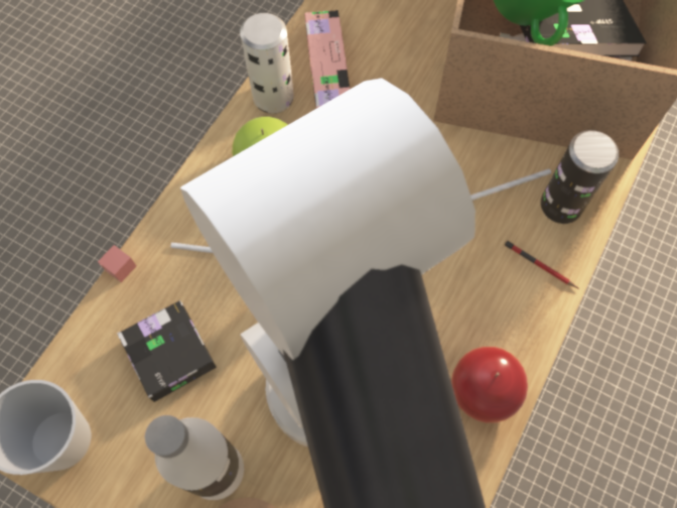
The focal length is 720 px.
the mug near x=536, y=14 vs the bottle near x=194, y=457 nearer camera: bottle
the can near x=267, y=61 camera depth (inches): 32.9
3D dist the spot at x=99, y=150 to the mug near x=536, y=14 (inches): 43.5
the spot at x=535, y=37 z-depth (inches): 32.5
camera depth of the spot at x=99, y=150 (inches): 63.5
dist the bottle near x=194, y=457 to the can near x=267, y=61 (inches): 18.1
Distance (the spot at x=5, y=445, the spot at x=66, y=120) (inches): 42.7
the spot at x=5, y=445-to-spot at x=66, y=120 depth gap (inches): 36.3
